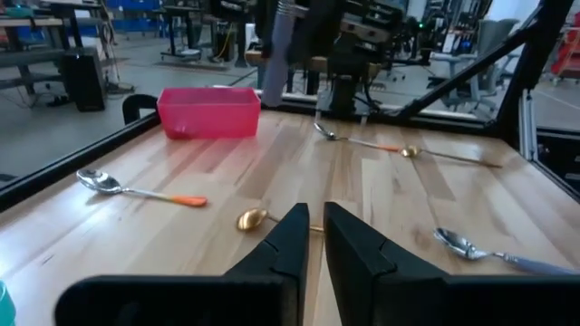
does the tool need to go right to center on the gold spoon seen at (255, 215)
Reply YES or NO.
NO.
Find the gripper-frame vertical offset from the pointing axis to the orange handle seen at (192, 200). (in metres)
Down 0.112 metres.
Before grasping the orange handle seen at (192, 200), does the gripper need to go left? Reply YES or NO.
YES.
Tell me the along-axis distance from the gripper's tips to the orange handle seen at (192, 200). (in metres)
Around 0.236 metres.
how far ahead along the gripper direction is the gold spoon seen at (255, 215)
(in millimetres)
Around 208 millimetres.
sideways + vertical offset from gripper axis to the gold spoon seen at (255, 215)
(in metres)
Left 0.054 metres and down 0.118 metres.
